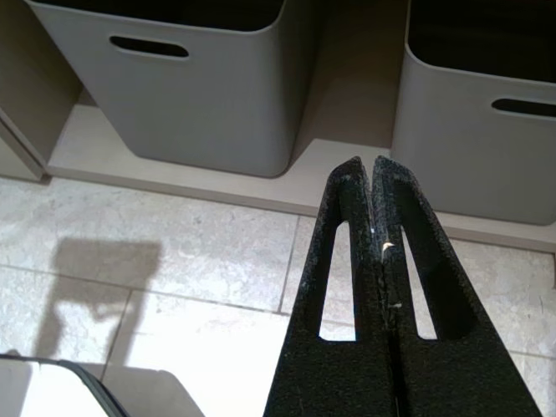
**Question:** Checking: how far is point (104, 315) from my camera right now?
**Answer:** 0.745 m or so.

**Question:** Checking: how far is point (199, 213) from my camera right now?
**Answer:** 0.797 m or so.

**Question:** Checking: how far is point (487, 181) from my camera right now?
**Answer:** 0.613 m or so.

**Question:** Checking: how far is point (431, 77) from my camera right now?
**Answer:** 0.474 m or so.

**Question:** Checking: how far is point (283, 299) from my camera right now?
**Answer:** 0.741 m or so.

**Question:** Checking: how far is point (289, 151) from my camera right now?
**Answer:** 0.727 m or so.

